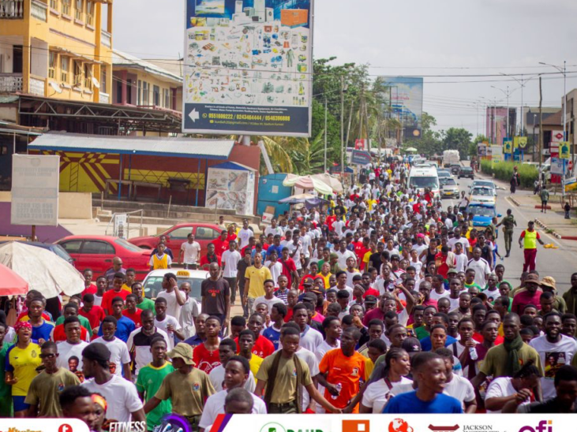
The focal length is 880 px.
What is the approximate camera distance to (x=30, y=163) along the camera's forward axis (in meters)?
17.4

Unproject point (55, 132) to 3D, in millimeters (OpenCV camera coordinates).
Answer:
(-10984, -3969, 41344)

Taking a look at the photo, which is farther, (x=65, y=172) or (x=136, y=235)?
(x=65, y=172)

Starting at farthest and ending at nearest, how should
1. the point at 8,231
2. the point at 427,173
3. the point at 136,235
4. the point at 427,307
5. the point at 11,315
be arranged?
the point at 427,173, the point at 136,235, the point at 8,231, the point at 11,315, the point at 427,307

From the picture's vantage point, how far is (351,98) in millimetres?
77799

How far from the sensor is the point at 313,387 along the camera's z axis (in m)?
7.96

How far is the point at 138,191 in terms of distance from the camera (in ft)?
136

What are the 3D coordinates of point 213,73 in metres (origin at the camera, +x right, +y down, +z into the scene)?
(-3.22, -6.12, 37.90)

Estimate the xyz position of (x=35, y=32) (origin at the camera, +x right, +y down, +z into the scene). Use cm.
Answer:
(-1214, -880, 4204)

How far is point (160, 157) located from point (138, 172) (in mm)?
1323

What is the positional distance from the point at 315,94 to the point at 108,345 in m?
71.3

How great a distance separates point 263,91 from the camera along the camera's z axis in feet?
125

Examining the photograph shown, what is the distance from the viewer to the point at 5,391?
359 inches

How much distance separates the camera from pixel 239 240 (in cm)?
2265

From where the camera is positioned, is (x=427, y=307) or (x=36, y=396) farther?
(x=427, y=307)

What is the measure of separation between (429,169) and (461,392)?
2178 inches

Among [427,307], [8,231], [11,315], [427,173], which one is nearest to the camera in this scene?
[427,307]

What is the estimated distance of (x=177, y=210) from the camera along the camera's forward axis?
3824 centimetres

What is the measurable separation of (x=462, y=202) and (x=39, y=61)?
72.5 ft

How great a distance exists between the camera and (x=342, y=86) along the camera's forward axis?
69559 millimetres

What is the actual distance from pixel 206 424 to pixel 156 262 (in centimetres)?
1160

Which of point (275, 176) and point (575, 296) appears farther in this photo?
point (275, 176)

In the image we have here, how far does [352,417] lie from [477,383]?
362 cm
